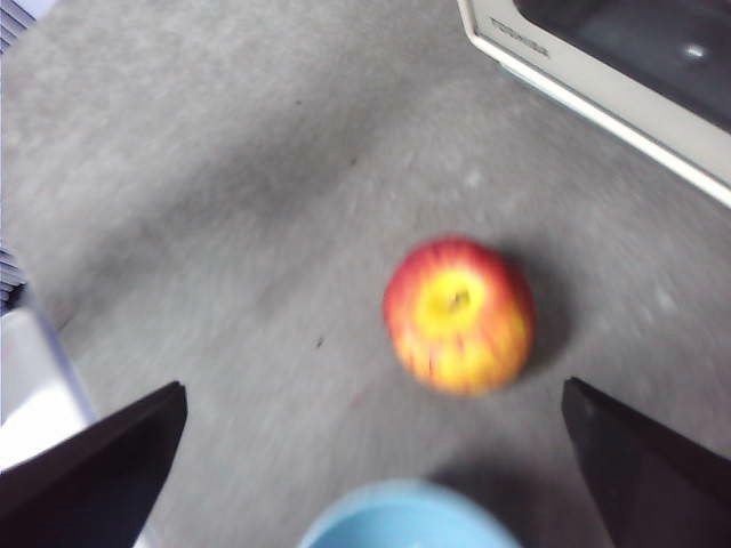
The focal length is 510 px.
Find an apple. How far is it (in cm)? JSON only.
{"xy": [459, 316], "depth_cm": 22.9}
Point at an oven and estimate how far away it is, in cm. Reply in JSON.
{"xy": [616, 70], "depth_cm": 23.5}
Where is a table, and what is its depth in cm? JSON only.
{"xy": [230, 194], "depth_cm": 37.8}
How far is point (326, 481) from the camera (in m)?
0.29
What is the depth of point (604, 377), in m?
0.26
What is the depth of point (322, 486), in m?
0.29
